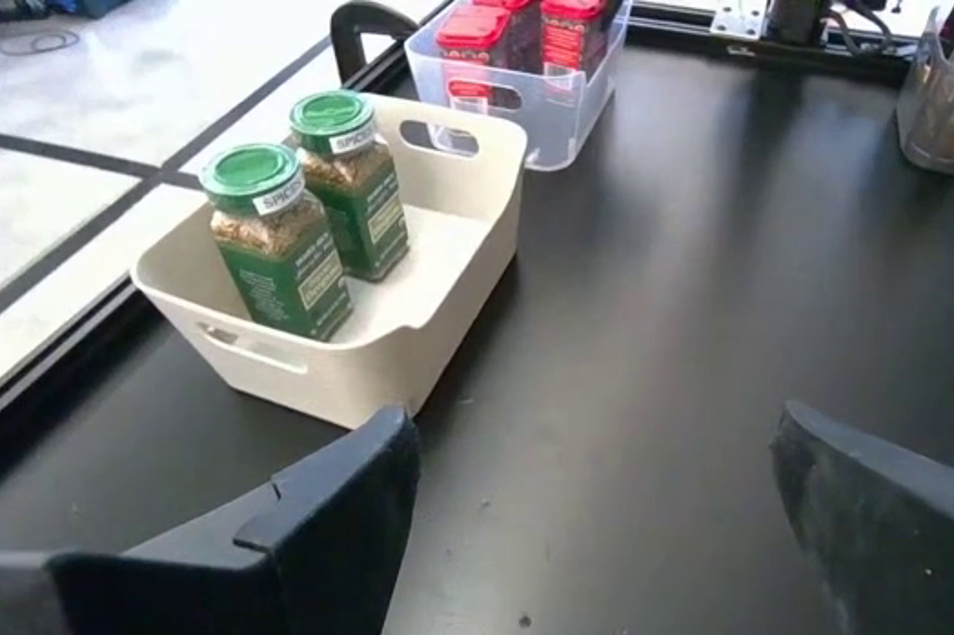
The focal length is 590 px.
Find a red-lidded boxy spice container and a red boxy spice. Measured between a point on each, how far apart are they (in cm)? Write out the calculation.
Red-lidded boxy spice container: at (574, 30), depth ≈ 47.5 cm
Red boxy spice: at (525, 33), depth ≈ 50.5 cm
Difference in the image plane ≈ 4.2 cm
Depth difference = 50.5 - 47.5 = 3.0 cm
Straight-line distance = √(difference in the image plane² + depth difference²) = √(4.2² + 3.0²) = 5.2 cm
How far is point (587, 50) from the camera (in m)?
0.489
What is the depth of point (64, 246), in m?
1.701
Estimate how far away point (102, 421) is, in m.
0.313
